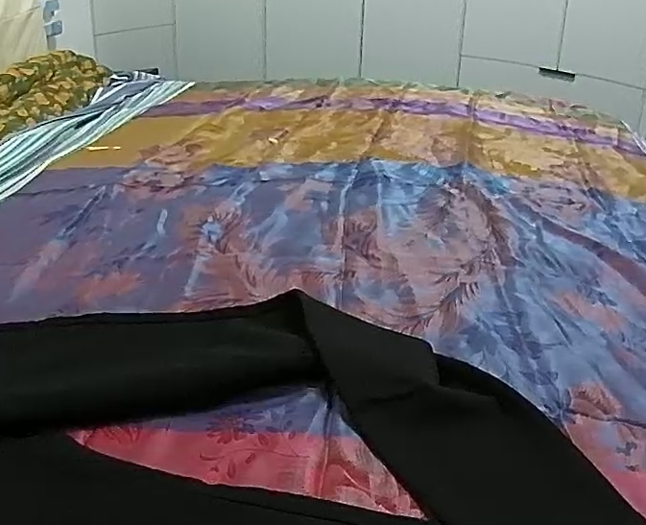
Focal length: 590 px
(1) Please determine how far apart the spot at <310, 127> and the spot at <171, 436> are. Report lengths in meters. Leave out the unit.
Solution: 0.93
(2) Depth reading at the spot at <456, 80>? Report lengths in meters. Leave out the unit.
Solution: 2.35
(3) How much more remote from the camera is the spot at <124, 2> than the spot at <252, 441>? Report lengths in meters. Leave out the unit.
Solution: 1.90
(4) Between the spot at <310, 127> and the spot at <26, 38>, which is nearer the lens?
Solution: spot at <310, 127>
